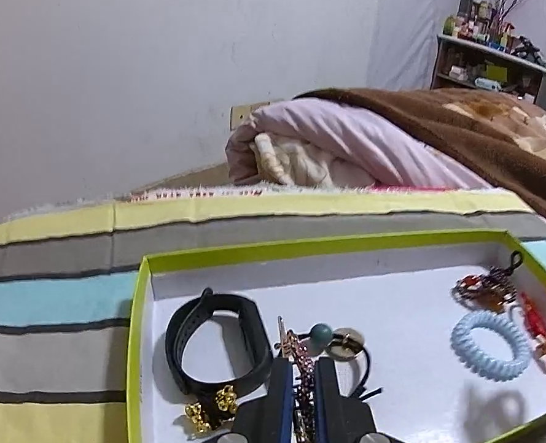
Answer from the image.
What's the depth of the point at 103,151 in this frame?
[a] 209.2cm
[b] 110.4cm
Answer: b
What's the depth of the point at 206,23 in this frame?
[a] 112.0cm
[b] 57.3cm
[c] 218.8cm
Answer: a
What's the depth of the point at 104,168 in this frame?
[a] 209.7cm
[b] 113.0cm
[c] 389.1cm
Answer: b
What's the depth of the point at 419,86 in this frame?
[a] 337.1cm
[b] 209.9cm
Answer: b
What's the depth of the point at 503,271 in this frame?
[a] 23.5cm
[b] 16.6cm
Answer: a
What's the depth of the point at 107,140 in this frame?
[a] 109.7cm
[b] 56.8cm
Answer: a
